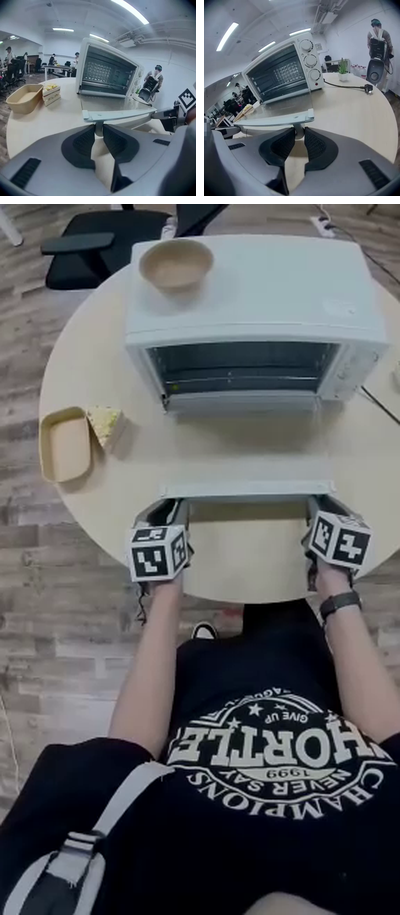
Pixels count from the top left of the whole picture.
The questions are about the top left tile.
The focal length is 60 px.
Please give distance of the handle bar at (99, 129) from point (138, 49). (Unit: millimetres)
approx 3910 mm
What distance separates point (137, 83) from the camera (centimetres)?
That's 34.9 cm.
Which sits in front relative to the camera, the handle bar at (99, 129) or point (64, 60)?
The handle bar at (99, 129) is nearer.
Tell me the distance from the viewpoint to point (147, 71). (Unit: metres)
Around 1.923 m.
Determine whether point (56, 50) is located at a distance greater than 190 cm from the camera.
Yes.
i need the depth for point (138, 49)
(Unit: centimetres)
Roughly 211.4 cm.
